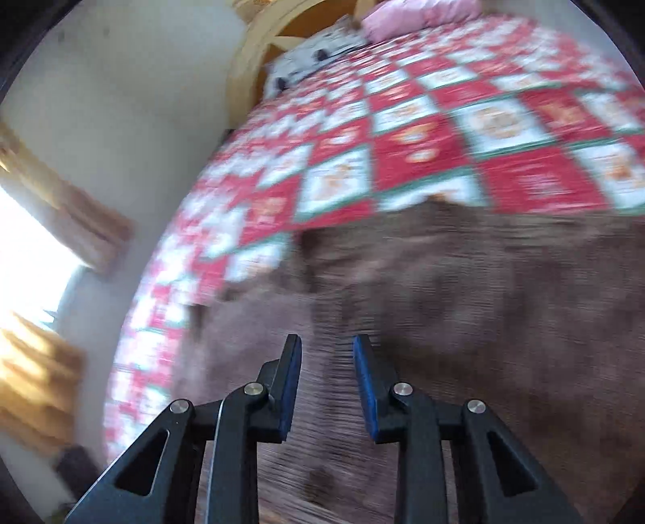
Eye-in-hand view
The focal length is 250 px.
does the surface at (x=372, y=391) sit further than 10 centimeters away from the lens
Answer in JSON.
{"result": false}
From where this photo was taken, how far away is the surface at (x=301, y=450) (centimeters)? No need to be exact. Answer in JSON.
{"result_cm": 12}
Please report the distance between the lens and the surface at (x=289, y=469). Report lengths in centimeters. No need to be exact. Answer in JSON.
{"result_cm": 11}
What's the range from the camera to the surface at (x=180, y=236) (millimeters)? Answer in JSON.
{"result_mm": 541}
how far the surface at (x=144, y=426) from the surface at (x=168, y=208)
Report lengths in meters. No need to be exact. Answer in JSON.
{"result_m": 1.61}
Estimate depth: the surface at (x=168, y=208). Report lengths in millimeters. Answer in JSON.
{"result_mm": 1437}
